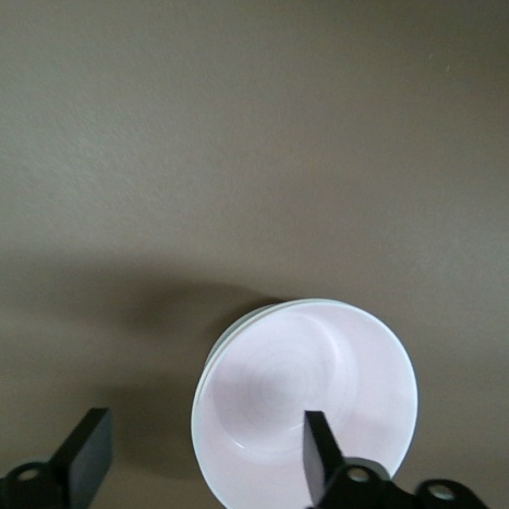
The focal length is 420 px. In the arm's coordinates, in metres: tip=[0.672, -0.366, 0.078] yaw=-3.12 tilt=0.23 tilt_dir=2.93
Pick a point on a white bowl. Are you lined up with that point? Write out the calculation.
White bowl: pixel (291, 359)
Where the gripper would land: (183, 355)
Offset right in the picture ~ 0.062 m
Offset up in the picture ~ -0.004 m
Picture right, in the arm's axes = (cos(yaw), sin(yaw)) = (cos(-3.12), sin(-3.12)) = (-1.000, -0.022)
Picture up, in the arm's axes = (-sin(yaw), cos(yaw)) = (0.022, -1.000)
Move = offset right * picture right + offset up * picture up = 0.062 * (-1.000, -0.022) + (-0.004) * (0.022, -1.000) = (-0.062, 0.003) m
Target = tip + move = (0.672, -0.366) + (-0.062, 0.003) = (0.610, -0.363) m
Length of the move = sqrt((-0.062)**2 + 0.003**2) = 0.062 m
Lined up (within 0.02 m)? 0.062 >= 0.02, so no
